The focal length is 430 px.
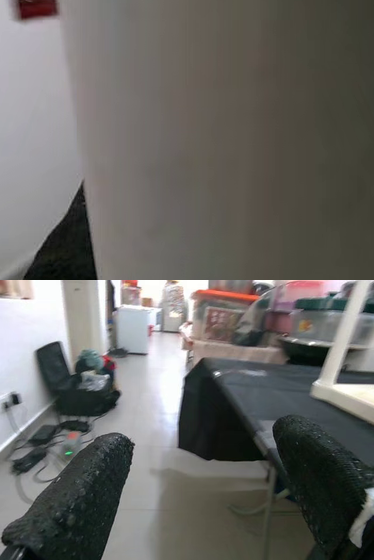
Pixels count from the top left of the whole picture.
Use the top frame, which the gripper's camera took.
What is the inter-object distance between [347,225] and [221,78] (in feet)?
0.071

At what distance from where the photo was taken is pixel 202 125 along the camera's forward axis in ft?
0.157

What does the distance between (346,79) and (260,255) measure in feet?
0.075

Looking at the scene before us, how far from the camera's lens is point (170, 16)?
4.6cm

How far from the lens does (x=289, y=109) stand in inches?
1.75

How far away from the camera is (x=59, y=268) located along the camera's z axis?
7.1 centimetres

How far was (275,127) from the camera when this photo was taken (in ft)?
0.149

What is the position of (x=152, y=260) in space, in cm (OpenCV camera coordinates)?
(-0.4, 1.5, 5.6)

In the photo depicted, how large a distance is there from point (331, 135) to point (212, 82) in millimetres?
14

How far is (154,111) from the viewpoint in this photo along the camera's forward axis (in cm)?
5.0

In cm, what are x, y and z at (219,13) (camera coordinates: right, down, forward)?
(0.3, -1.3, 4.5)

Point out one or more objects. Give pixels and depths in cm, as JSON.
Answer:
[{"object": "leg", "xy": [264, 129], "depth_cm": 4.6}]

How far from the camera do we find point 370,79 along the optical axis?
4.2cm

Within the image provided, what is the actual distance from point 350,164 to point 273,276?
0.018 metres

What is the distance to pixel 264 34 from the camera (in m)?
0.044
